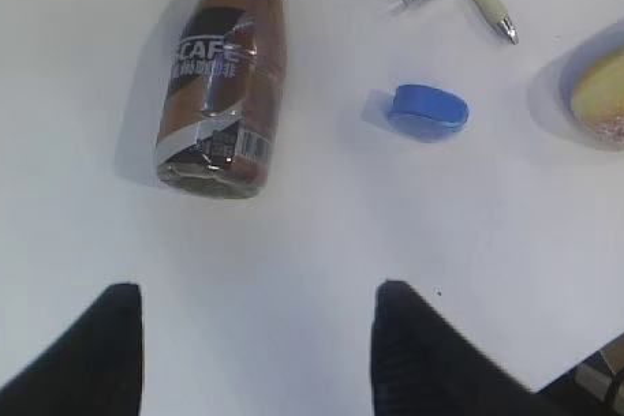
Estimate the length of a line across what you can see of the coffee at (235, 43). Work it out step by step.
Real size ≈ 5.4 cm
Endpoints: (181, 33), (286, 53)
Apparent size = √((286 - 181)² + (53 - 33)²) = 107 px
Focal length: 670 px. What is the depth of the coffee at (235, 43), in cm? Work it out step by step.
Depth = focal length × real size / apparent size = 670 × 5.4 / 107 = 33.8 cm
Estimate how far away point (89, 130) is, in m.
0.370
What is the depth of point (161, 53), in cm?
38.2
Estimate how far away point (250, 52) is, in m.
0.328
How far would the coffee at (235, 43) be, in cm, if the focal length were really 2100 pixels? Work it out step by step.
Depth = focal length × real size / apparent size = 2100 × 5.4 / 107 = 106.0 cm
